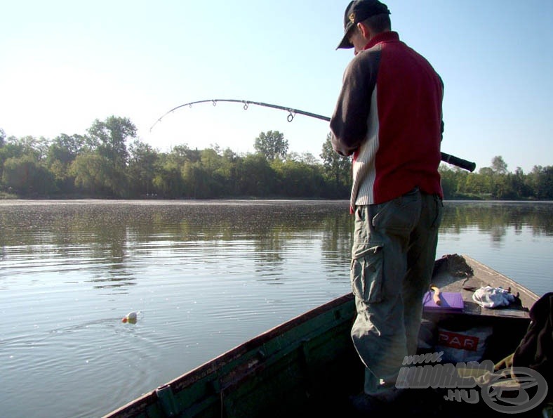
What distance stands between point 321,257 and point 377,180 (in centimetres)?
1258

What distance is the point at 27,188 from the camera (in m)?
72.0

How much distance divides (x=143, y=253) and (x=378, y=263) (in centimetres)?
1351

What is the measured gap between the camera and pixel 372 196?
2.73 metres

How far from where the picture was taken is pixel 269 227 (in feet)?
80.2

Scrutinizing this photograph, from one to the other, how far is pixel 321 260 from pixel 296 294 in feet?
14.6

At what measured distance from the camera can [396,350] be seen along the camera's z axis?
9.01 ft

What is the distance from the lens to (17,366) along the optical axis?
20.0 ft

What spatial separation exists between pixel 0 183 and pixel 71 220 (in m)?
54.4

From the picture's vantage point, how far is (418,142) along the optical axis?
8.96 ft

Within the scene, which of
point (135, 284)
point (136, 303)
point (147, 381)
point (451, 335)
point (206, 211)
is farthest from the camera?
point (206, 211)

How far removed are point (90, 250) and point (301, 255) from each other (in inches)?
271

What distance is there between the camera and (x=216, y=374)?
307 centimetres

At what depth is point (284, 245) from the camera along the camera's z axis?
17750 millimetres

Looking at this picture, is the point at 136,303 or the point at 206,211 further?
the point at 206,211

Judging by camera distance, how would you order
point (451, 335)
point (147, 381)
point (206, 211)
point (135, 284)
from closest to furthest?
point (451, 335)
point (147, 381)
point (135, 284)
point (206, 211)

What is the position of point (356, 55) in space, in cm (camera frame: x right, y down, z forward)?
(47, -91, 290)

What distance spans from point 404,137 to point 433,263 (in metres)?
0.85

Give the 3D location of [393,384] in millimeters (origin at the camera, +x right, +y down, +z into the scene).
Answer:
(698, 1049, 2916)

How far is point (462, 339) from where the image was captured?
13.6 feet

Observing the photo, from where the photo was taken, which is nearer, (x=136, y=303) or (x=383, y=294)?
(x=383, y=294)

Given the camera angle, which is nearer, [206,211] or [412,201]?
[412,201]

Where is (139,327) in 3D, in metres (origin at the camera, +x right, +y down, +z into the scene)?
(-2.14, 1.85, 7.62)
